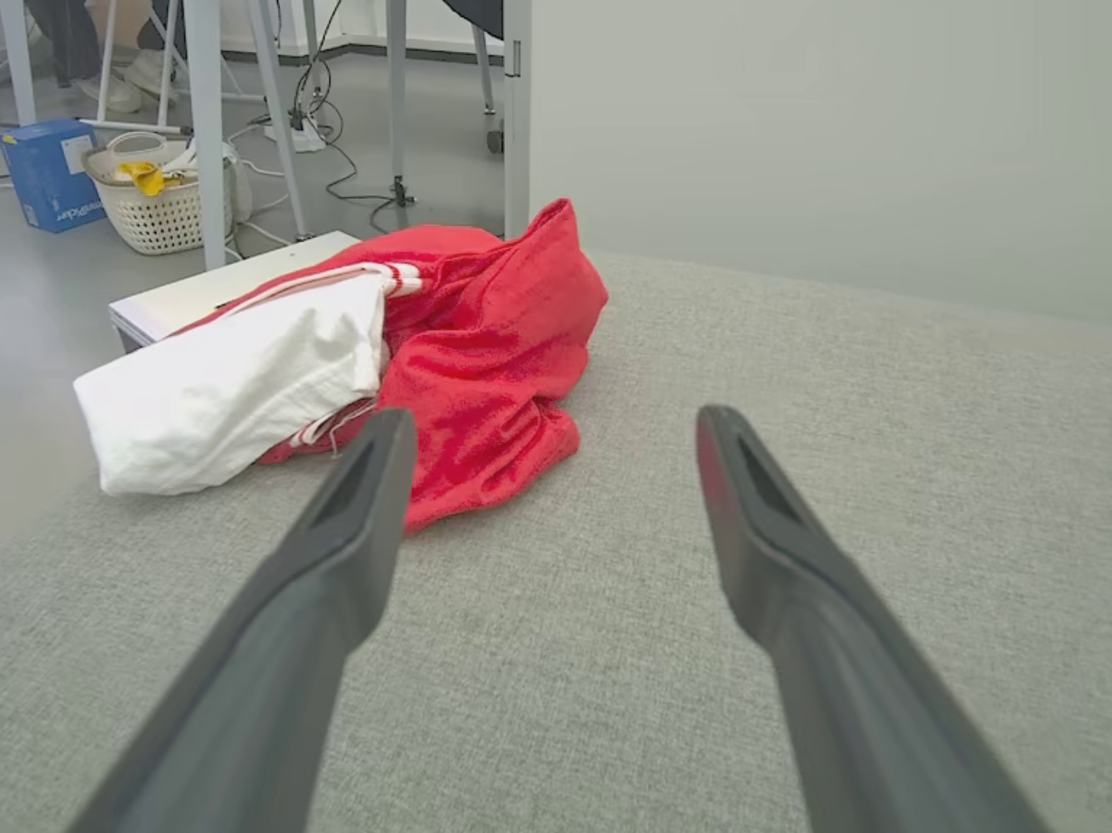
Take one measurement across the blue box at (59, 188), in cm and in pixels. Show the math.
True size ≈ 19.4 cm
Endpoints: (42, 122), (69, 228)
Size in pixels = √((69 − 42)² + (228 − 122)²) = 109 px
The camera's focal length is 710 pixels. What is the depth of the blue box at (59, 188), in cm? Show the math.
Distance = focal length × true size ÷ size in pixels = 710 × 19.4 ÷ 109 = 126.4 cm
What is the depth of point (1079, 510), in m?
0.263
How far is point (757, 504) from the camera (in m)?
0.088
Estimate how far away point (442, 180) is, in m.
1.596
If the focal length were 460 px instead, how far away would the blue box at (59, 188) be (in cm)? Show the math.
Distance = focal length × true size ÷ size in pixels = 460 × 19.4 ÷ 109 = 81.9 cm
